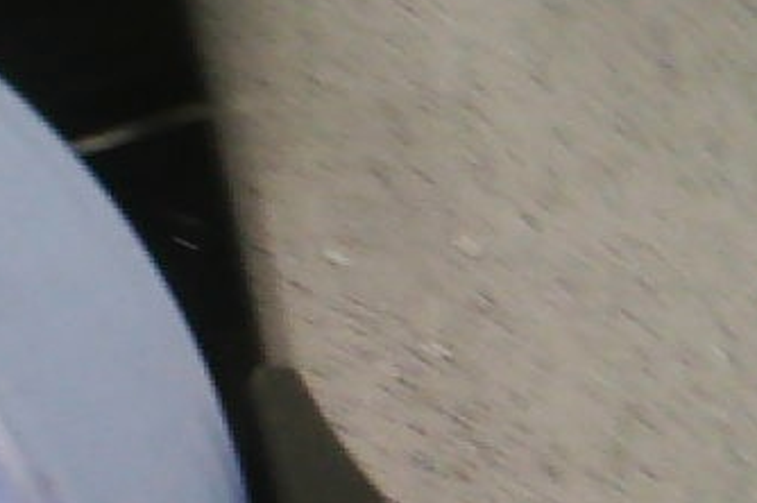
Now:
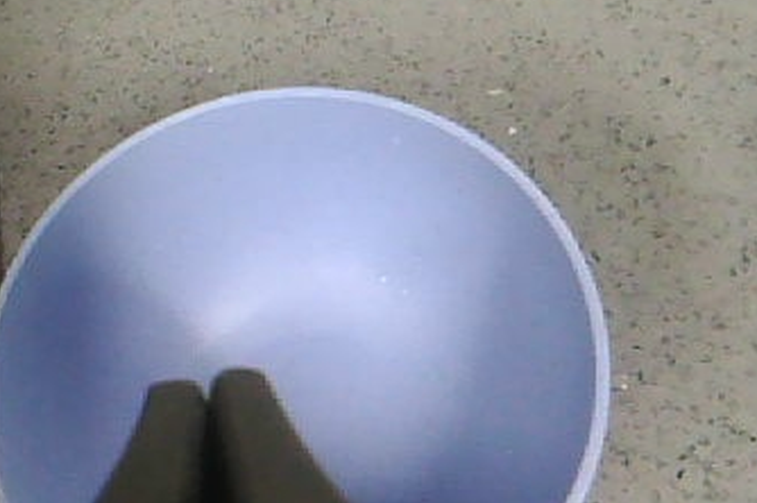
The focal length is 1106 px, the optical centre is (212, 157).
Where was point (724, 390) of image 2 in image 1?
out of view
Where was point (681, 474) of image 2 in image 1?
out of view
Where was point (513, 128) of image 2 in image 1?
out of view
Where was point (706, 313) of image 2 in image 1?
out of view
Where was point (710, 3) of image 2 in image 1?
out of view
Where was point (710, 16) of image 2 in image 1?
out of view
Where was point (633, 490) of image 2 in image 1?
out of view
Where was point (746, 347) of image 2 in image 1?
out of view
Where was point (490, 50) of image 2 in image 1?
out of view
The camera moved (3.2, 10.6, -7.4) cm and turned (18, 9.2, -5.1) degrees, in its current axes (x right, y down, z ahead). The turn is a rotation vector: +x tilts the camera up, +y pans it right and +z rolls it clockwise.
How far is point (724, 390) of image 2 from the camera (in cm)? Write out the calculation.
In image 1: out of view, so can't triangulate
Depth by eye: about 31.1 cm
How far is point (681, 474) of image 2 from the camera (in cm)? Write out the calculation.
In image 1: out of view, so can't triangulate
Depth by eye: about 30.2 cm
